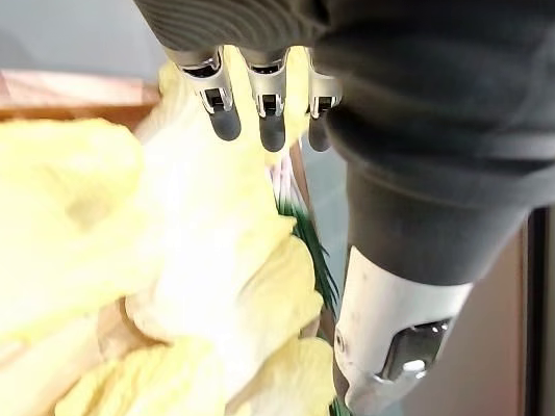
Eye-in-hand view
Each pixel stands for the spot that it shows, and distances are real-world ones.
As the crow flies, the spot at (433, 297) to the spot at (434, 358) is 2.4 cm.
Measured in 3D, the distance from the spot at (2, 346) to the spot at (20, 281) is 9.3 cm.
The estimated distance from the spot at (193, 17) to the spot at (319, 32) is 3.7 cm.
